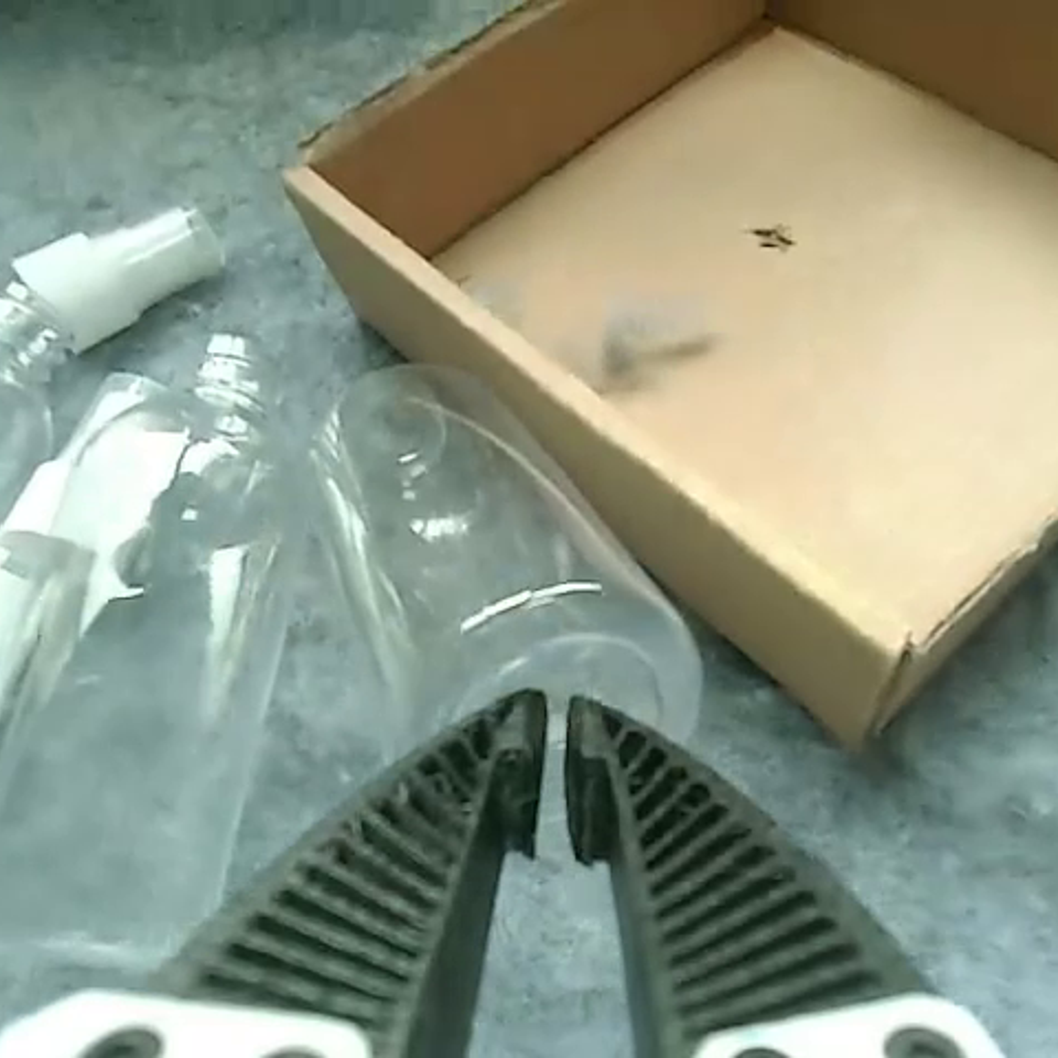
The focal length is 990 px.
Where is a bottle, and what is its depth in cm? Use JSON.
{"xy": [84, 838], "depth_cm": 17.6}
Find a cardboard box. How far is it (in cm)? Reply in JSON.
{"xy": [970, 232], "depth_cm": 22.9}
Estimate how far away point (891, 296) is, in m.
0.22
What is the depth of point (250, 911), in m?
0.09
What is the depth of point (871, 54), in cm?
25.5
